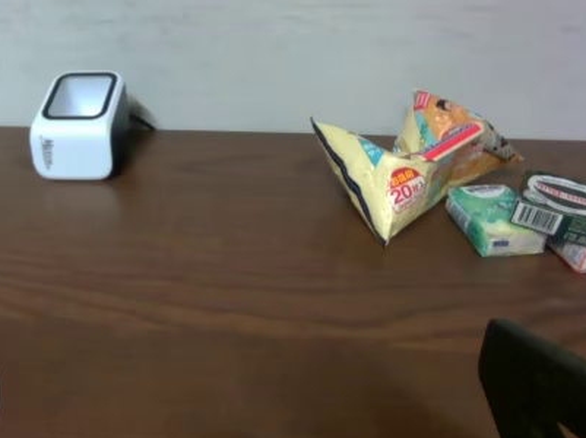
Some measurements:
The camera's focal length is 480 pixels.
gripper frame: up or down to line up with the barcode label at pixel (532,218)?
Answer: down
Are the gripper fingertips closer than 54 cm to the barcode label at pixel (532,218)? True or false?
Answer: True
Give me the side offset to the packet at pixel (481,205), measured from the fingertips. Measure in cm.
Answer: right: 21.9
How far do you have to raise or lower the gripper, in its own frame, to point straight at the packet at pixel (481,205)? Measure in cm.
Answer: down: 10.0
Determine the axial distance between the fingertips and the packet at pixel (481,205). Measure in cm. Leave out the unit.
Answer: 29.9
